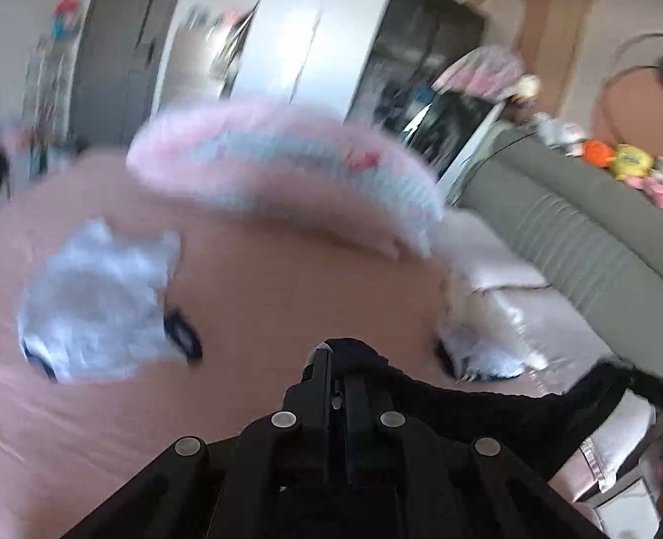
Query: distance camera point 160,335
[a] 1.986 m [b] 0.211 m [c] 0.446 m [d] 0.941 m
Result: c
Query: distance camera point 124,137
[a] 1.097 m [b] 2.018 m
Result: b
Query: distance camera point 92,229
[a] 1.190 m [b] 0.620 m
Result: b
